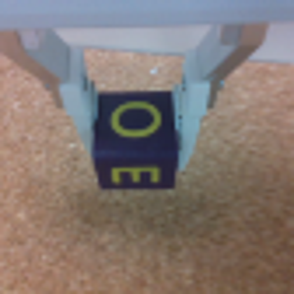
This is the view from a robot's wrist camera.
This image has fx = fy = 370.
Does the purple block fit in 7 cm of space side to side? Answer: yes
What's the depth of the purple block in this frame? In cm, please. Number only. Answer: 16.0
